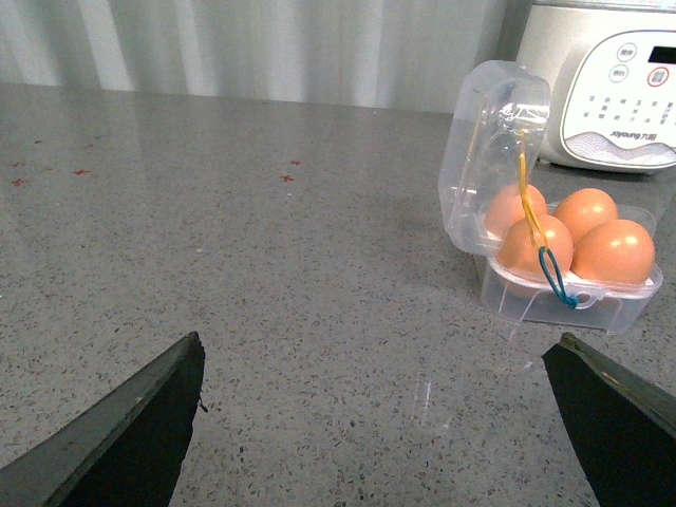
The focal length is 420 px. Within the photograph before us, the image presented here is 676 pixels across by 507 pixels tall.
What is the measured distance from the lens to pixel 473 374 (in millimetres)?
223

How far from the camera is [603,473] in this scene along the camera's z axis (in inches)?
3.29

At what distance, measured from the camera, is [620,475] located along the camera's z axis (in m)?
0.08

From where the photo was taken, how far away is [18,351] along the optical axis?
0.723 feet

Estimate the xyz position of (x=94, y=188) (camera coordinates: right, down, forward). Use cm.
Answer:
(-22.7, -6.7, 39.2)

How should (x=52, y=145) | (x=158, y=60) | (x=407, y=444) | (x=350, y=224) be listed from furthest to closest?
(x=158, y=60) > (x=52, y=145) > (x=350, y=224) > (x=407, y=444)

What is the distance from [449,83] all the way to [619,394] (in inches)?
28.17

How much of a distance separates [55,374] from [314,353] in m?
0.13

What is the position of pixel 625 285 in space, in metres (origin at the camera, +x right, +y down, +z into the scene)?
(0.164, 0.015, 0.237)

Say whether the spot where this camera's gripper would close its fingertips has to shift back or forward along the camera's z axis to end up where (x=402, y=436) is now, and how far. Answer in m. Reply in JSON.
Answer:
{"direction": "forward", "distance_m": 0.089}

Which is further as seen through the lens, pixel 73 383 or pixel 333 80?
pixel 333 80

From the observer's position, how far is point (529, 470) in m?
0.18

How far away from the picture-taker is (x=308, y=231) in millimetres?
344

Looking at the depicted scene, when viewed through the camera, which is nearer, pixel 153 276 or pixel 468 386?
pixel 468 386

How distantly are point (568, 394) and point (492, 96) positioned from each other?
0.16 metres

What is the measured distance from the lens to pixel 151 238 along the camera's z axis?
0.32m

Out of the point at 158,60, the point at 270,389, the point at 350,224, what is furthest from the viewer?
the point at 158,60

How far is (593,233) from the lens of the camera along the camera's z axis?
0.24 meters

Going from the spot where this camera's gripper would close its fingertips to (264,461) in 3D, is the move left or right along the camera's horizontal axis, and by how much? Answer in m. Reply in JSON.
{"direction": "left", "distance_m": 0.040}

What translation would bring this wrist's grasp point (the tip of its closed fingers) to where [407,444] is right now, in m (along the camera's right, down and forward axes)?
(0.022, 0.061, 0.086)

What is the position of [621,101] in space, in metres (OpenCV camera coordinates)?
(0.296, -0.164, 0.434)

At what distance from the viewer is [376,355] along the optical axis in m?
0.23

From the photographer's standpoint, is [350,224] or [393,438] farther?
[350,224]

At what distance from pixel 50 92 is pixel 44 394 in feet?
2.30

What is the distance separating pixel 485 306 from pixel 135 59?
72.3 centimetres

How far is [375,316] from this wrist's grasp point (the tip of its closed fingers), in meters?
0.16

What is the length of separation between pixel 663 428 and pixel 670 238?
39.4cm
